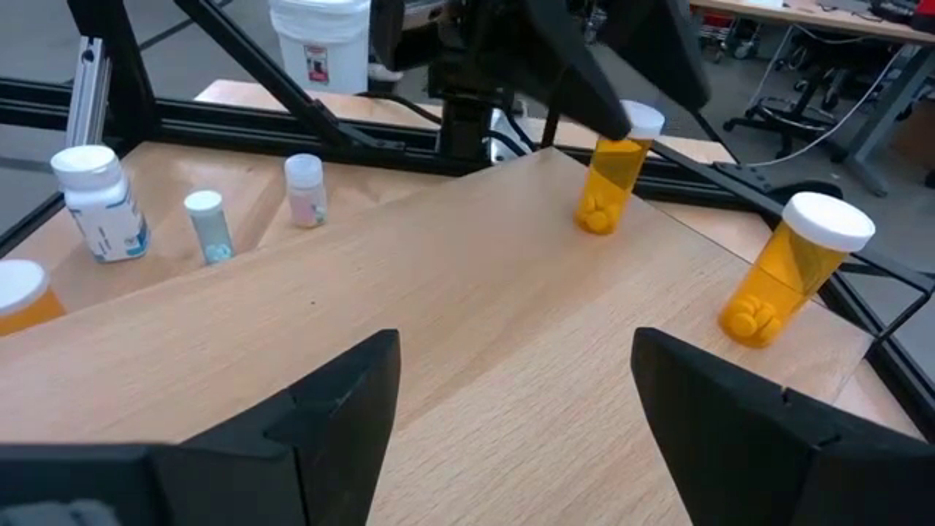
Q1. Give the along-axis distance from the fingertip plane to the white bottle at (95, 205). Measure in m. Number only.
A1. 0.246

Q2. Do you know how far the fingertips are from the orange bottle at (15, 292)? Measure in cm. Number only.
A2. 31.6

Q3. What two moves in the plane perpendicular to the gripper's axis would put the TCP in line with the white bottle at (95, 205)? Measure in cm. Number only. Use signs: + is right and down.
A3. (-29.1, 2.5)

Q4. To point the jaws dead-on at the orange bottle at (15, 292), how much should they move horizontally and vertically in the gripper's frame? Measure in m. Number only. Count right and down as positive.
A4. (-0.273, 0.054)

